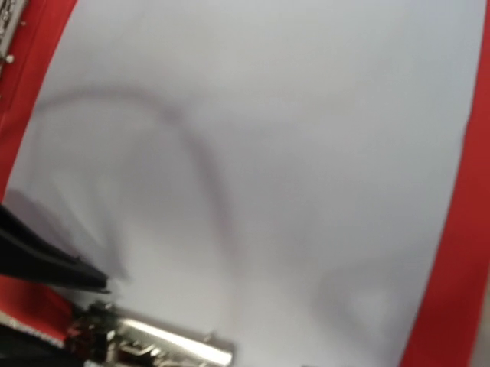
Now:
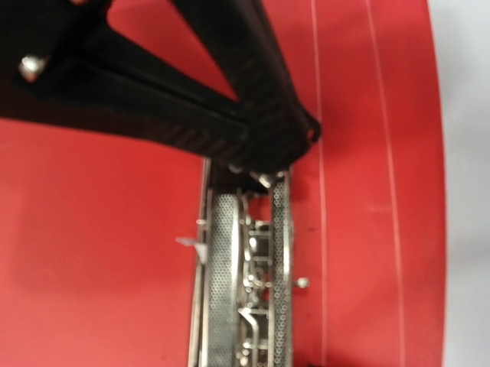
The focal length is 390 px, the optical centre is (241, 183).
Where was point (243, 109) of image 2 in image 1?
moved
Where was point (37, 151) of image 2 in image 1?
out of view
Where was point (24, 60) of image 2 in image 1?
out of view
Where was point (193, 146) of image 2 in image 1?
moved
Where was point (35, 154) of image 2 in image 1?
out of view
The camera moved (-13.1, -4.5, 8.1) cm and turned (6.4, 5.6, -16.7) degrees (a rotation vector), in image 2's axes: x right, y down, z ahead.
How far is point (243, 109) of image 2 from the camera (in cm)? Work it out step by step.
In image 1: it moved, so can't triangulate
Depth by eye ≈ 8.6 cm
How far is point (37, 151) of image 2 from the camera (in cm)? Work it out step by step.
In image 1: out of view, so can't triangulate
Depth by eye ≈ 13.6 cm
